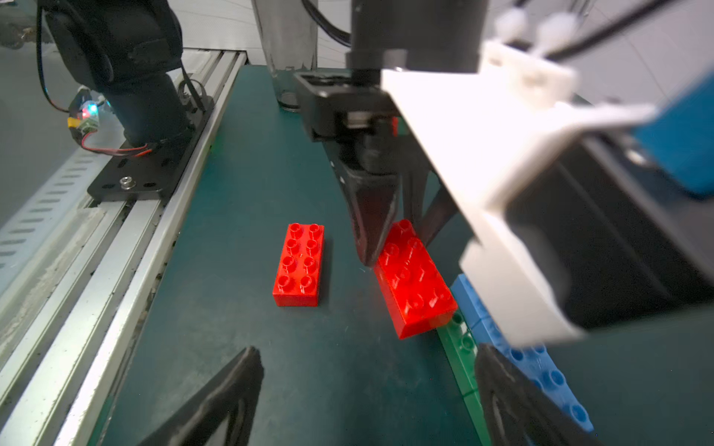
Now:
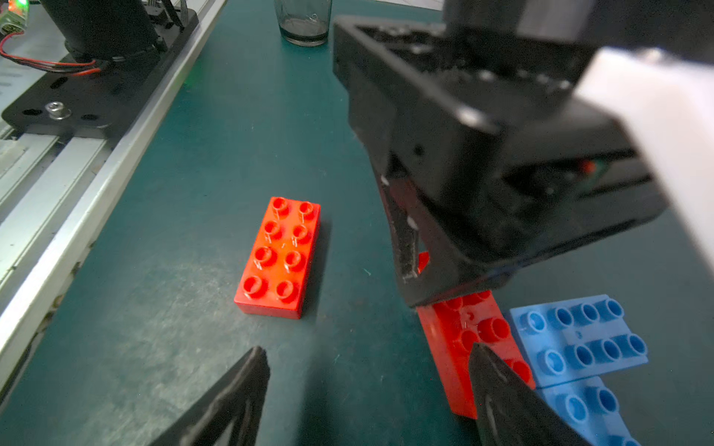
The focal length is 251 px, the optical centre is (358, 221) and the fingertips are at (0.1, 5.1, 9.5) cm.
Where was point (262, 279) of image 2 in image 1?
[290, 276]
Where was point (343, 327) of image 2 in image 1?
[348, 308]
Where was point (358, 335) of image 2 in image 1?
[359, 313]
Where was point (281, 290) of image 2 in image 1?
[304, 282]
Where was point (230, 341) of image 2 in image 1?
[271, 325]
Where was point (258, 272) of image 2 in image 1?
[286, 273]
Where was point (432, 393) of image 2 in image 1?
[415, 345]
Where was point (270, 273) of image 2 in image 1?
[294, 273]
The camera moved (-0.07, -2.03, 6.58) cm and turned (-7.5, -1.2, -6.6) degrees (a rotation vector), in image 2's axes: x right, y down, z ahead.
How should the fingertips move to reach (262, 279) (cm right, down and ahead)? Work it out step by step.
Same point in image 1: (290, 276)
Lens distortion: small
Corrected for the turn = (290, 276) rotated by (7.5, 1.2, 6.6) degrees = (293, 235)
Shift in y = 235 - 279 = -44 px
Pixels from centre = 235 - 221 = 14 px
Depth = (focal length * move down - pixels from centre * move ahead) / shift = (251 * (-2.03) - 14 * 6.58) / (-44) = (-509.53 - 92.12) / (-44) = -601.65 / (-44) = 13.7 cm
Right of the camera ≈ -5.2 cm
Down from the camera ≈ 3.0 cm
Offset = (right, down, depth) - fingertips = (-5.2, 3.0, 13.7) - (0.1, 5.1, 9.5) = (-5.3, -2.1, 4.2) cm
Between the fingers? no
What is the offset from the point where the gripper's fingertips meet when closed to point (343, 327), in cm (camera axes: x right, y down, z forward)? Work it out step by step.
Same point in image 1: (348, 308)
Lens distortion: small
Corrected for the turn = (348, 308) rotated by (7.5, 1.2, 6.6) degrees = (346, 271)
Shift in y = 271 - 327 = -56 px
Pixels from centre = 271 - 221 = 50 px
Depth = (focal length * move down - pixels from centre * move ahead) / shift = (251 * (-2.03) - 50 * 6.58) / (-56) = (-509.53 - 329) / (-56) = -838.53 / (-56) = 15.0 cm
Right of the camera ≈ -0.9 cm
Down from the camera ≈ 5.9 cm
Offset = (right, down, depth) - fingertips = (-0.9, 5.9, 15.0) - (0.1, 5.1, 9.5) = (-1.0, 0.8, 5.5) cm
Between the fingers? no
